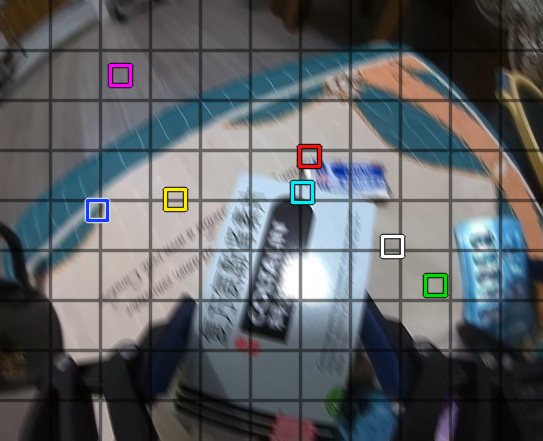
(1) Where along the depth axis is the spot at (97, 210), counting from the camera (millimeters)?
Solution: 146 mm
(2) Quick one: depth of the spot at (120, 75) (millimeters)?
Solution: 551 mm
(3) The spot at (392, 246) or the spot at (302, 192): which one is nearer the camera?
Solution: The spot at (302, 192)
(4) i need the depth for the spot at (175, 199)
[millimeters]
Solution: 151 mm
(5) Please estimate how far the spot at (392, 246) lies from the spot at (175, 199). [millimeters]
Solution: 141 mm
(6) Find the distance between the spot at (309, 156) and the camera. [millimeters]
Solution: 165 mm
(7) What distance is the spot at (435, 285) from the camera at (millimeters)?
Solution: 136 mm
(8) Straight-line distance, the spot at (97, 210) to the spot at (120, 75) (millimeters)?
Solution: 669 mm
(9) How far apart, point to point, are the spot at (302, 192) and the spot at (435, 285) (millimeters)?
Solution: 110 mm
